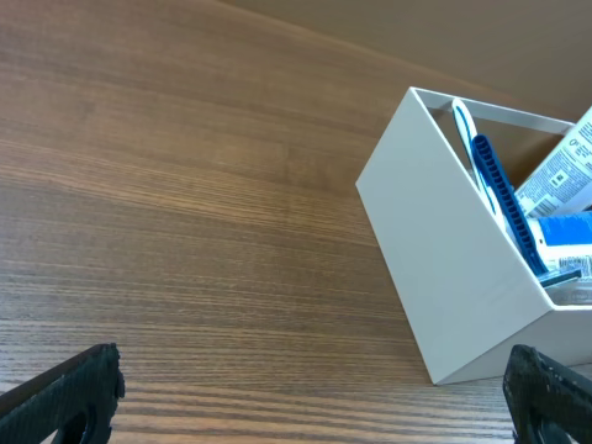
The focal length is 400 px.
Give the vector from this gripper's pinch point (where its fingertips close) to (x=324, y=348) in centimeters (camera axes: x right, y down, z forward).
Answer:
(1.4, 4.5, 15.3)

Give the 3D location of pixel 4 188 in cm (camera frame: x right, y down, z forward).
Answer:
(-18.1, -2.1, 25.7)

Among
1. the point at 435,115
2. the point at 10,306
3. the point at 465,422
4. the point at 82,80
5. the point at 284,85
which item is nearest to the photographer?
the point at 10,306

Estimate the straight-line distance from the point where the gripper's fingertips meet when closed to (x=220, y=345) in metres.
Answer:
0.148

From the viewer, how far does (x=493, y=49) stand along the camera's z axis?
596mm

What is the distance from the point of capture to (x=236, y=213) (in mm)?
299

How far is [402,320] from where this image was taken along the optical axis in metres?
0.279

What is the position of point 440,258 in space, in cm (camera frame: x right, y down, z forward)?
(9.2, 2.3, 24.9)

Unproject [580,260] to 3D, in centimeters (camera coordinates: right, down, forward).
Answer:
(18.7, 2.6, 25.1)

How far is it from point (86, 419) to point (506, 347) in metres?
0.207

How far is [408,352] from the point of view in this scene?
10.37 inches

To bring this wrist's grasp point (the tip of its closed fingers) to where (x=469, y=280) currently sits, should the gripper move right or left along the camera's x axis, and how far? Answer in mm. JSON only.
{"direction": "right", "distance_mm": 96}

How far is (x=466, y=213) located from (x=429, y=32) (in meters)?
0.449

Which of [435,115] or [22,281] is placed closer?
[22,281]

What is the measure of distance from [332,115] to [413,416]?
305 mm

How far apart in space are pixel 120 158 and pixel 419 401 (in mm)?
266

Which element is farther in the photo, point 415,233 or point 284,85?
point 284,85

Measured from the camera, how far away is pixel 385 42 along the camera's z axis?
1.912 feet

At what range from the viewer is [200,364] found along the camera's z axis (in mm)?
221

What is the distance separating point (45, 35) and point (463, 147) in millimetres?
382

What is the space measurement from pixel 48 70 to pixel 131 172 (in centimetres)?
13.2

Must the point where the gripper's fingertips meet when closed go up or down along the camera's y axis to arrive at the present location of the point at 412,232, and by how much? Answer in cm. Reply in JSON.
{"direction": "up", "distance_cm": 2.7}

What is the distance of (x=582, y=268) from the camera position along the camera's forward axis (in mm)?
251

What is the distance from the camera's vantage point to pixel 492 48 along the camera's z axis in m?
0.595

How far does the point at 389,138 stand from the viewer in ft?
1.038

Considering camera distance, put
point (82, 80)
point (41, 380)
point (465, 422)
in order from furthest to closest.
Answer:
point (82, 80) → point (465, 422) → point (41, 380)

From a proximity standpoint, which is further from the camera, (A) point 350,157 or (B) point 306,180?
(A) point 350,157
